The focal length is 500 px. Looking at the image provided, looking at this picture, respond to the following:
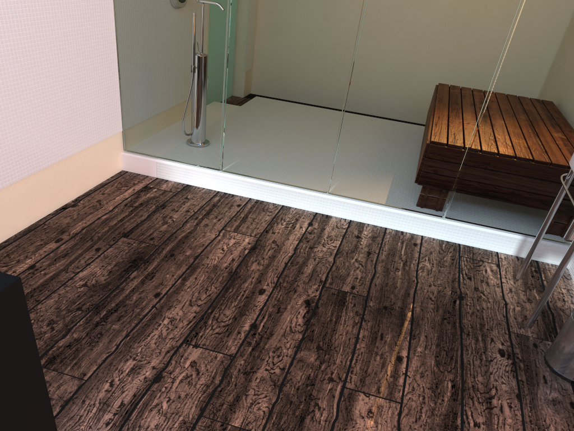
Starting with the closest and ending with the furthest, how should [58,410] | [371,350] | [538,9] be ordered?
[58,410] → [371,350] → [538,9]

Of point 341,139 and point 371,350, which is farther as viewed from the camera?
point 341,139

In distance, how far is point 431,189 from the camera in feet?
9.06

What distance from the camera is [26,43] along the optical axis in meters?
2.22

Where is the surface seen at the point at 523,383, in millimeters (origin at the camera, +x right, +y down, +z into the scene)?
(925, 577, 1945)

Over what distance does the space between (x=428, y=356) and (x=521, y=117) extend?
50.8 inches

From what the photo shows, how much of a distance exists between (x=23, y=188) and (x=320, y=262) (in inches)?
59.4

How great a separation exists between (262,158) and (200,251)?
2.48ft

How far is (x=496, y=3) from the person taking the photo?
2.25 metres

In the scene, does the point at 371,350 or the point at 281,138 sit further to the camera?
the point at 281,138

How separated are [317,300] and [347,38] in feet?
4.32

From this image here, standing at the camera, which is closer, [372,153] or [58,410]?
[58,410]

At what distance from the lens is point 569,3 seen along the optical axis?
217 centimetres

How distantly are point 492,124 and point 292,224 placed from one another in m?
1.17

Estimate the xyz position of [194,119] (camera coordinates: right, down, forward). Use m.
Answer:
(-0.55, -0.69, 2.95)

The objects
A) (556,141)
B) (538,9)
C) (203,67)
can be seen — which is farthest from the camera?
(203,67)

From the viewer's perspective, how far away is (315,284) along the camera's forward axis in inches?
92.9

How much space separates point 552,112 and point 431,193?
703 millimetres

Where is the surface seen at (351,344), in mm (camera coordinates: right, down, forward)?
(262, 446, 2027)

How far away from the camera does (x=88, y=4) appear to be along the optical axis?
8.37ft

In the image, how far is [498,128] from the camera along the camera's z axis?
2.50 m

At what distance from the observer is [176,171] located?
10.3 feet

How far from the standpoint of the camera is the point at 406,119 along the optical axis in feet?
8.54
